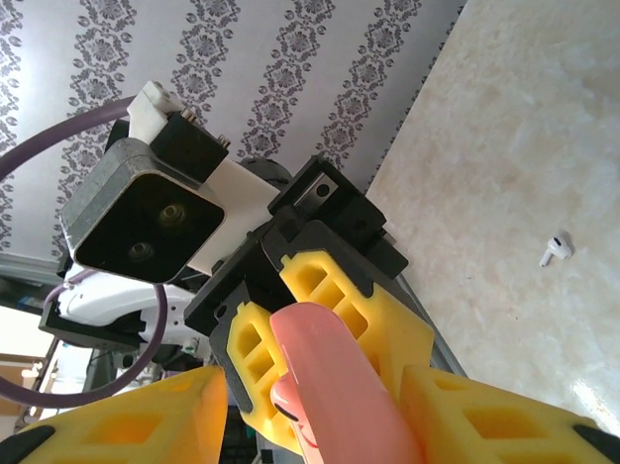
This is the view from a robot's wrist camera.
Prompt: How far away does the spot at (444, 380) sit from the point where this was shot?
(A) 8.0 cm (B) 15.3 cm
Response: A

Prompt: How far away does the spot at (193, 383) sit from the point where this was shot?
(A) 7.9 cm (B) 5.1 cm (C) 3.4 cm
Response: A

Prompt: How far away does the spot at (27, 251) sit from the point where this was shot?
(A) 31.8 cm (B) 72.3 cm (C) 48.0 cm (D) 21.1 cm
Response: B

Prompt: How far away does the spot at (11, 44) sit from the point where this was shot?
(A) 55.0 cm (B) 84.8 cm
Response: A

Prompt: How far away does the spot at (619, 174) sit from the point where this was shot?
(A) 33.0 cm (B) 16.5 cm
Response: A

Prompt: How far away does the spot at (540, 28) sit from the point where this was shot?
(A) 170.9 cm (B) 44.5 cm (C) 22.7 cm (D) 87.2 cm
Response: B

